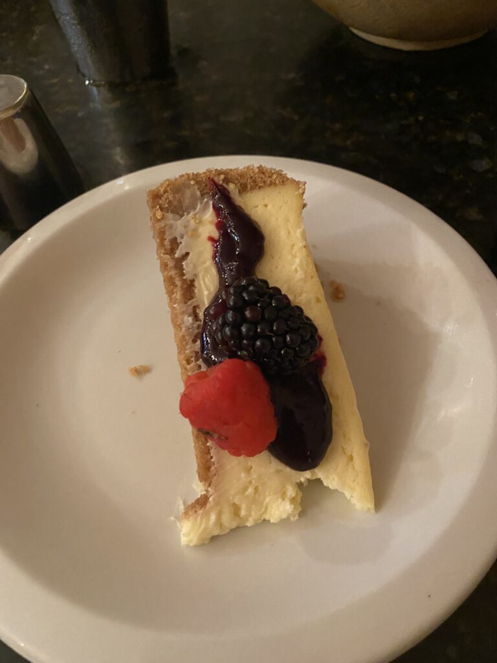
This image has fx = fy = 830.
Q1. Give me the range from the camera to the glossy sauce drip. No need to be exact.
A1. The distance from the camera to the glossy sauce drip is 8 in.

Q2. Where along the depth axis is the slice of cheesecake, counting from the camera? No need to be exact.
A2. The slice of cheesecake appears at a camera distance of 9 in.

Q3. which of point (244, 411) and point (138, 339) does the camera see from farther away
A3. Of point (244, 411) and point (138, 339), the one sitting further away is point (138, 339).

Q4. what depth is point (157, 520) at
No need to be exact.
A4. In camera coordinates, point (157, 520) has a depth of 8 in.

